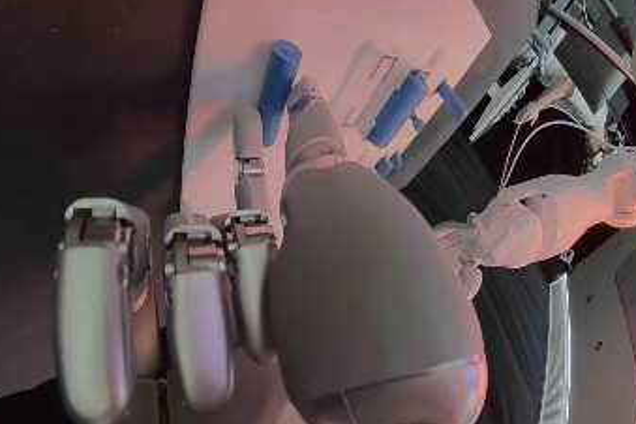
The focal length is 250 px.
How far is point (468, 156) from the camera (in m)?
1.987
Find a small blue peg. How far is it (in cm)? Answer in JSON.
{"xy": [278, 89], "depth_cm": 11.9}
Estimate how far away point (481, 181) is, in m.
1.891
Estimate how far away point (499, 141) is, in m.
1.825
